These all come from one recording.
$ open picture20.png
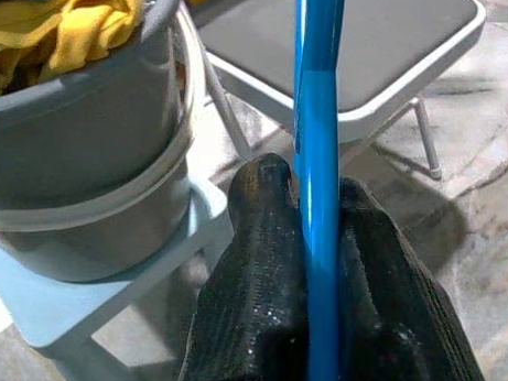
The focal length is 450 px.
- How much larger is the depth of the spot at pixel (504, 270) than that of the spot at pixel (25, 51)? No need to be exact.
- 53 cm.
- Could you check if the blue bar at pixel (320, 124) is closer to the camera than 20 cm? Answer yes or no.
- Yes.
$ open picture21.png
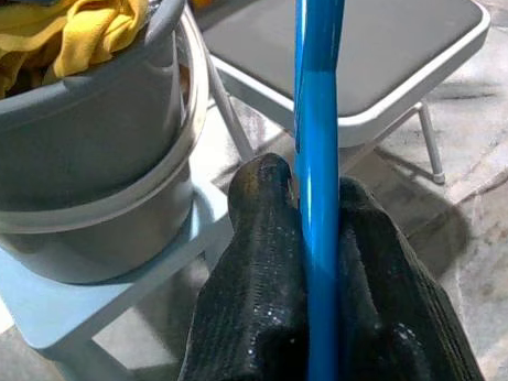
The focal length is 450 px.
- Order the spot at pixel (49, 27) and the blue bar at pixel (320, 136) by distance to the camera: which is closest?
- The blue bar at pixel (320, 136).
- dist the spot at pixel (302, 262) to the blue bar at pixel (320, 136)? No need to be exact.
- 2 cm.
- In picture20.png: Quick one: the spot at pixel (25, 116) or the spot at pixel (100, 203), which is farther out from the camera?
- The spot at pixel (100, 203).
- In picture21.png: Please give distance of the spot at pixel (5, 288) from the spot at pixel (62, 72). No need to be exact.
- 38 cm.
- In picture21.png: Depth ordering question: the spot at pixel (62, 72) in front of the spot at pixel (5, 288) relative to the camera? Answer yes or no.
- Yes.
